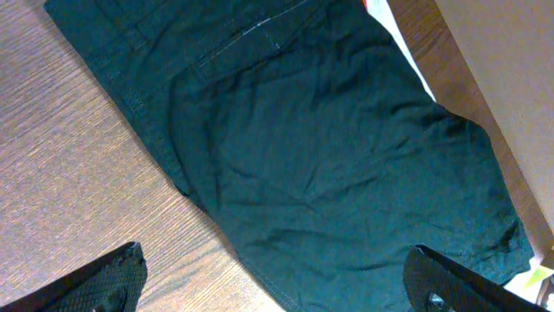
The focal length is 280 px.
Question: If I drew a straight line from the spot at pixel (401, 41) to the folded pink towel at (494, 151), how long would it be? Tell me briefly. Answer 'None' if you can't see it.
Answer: None

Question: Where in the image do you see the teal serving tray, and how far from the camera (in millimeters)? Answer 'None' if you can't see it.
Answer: None

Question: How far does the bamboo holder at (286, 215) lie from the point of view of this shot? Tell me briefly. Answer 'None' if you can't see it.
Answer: None

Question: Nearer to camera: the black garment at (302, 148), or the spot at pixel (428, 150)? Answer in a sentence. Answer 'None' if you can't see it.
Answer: Depth-wise, of the black garment at (302, 148) and the spot at pixel (428, 150), the nearer is the black garment at (302, 148).

